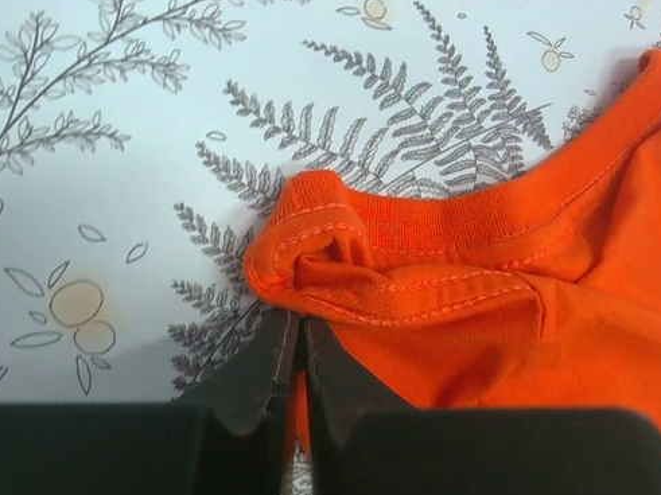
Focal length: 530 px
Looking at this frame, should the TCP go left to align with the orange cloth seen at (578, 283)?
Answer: no
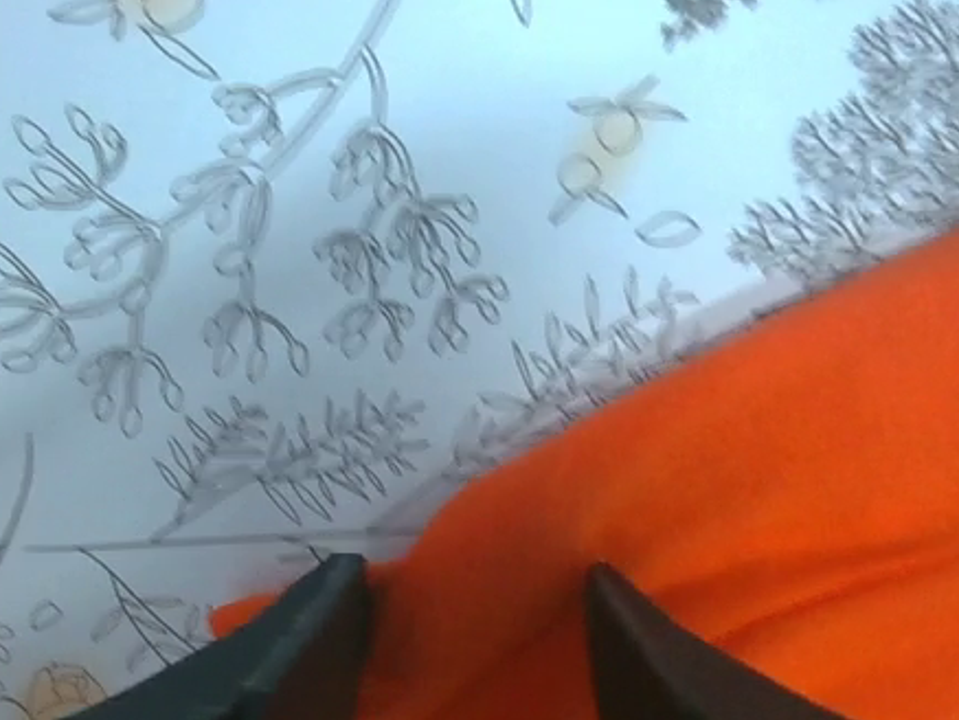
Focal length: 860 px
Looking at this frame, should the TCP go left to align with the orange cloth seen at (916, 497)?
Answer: no
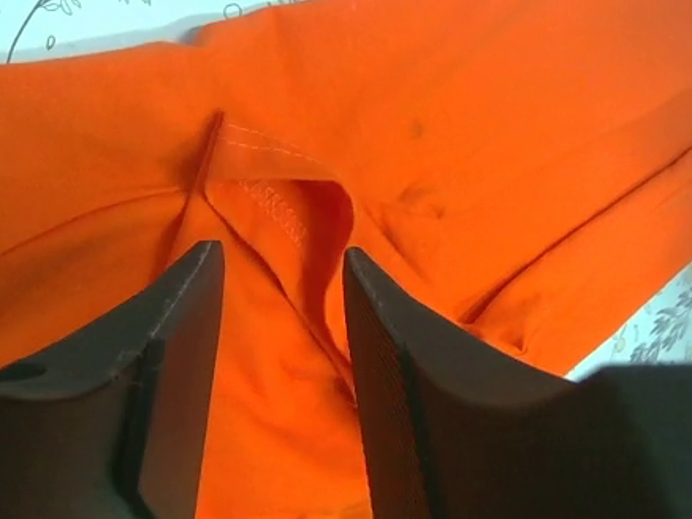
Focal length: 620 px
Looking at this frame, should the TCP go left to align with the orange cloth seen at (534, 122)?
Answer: no
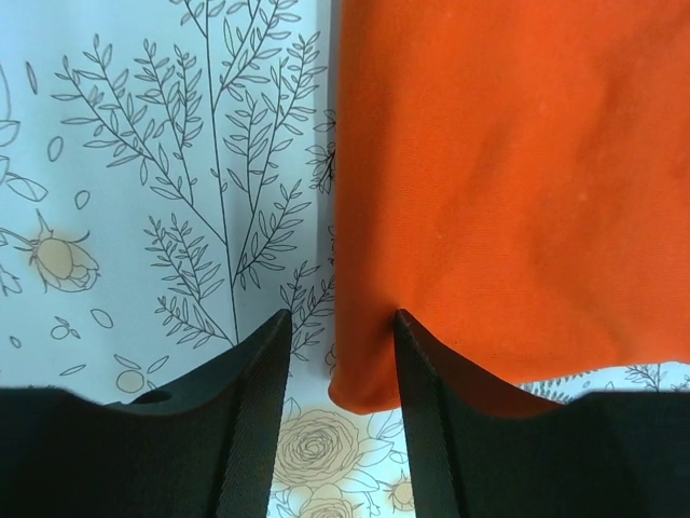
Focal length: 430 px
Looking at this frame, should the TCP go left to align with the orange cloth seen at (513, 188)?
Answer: no
